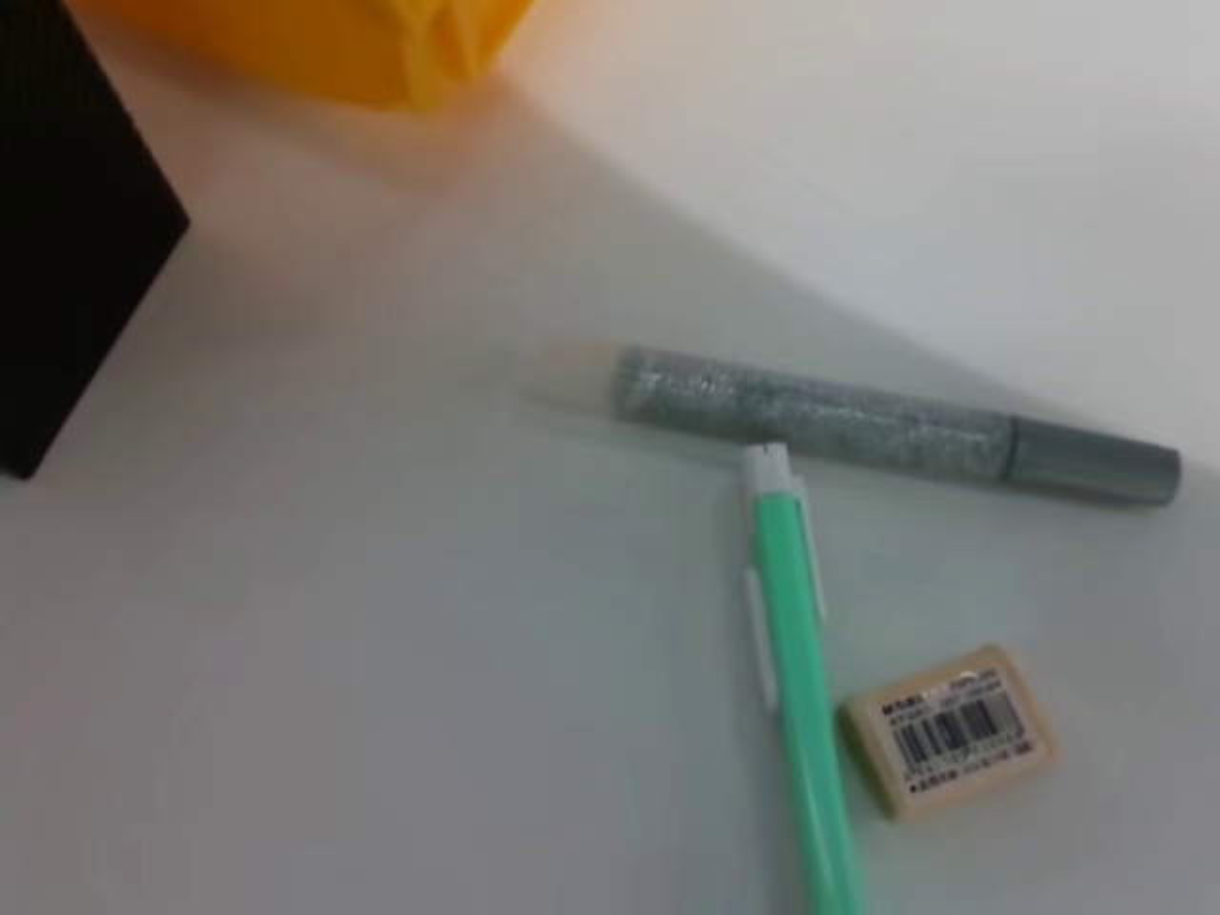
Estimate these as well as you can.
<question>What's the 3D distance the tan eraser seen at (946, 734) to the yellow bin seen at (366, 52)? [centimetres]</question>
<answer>17.3 centimeters</answer>
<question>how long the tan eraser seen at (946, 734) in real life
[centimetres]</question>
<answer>3.3 centimeters</answer>
